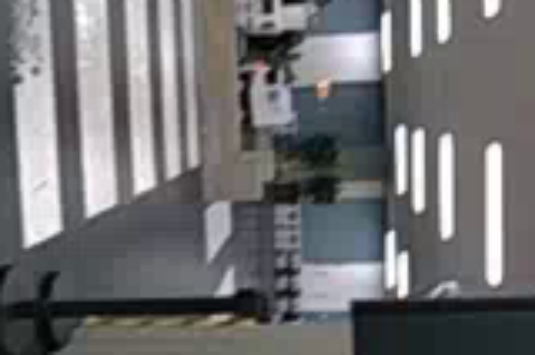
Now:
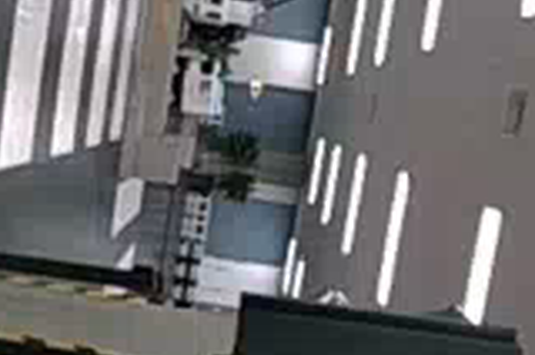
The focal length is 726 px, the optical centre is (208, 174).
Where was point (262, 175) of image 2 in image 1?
[346, 174]
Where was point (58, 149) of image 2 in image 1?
[141, 186]
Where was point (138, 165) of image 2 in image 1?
[221, 188]
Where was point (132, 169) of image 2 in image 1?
[215, 192]
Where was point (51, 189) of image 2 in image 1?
[142, 226]
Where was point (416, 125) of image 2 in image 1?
[496, 94]
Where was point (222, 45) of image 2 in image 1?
[281, 53]
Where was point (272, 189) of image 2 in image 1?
[359, 185]
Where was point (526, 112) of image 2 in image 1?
out of view
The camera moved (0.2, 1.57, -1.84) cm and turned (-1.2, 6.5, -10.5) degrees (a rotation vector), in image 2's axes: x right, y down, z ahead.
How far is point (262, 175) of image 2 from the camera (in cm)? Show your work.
Same point in image 1: (346, 174)
Lens distortion: small
Corrected for the turn = (346, 174) rotated by (1.2, -6.5, 10.5) degrees = (262, 176)
Disparity in y = 176 - 175 = 1 px, too small to triangulate
Depth by eye ≈ 1146.1 cm
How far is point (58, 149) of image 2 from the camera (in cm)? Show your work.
Same point in image 1: (141, 186)
Lens distortion: small
Corrected for the turn = (141, 186) rotated by (1.2, -6.5, 10.5) degrees = (57, 151)
Disparity in y = 151 - 149 = 2 px, too small to triangulate
Depth by eye ≈ 450.8 cm
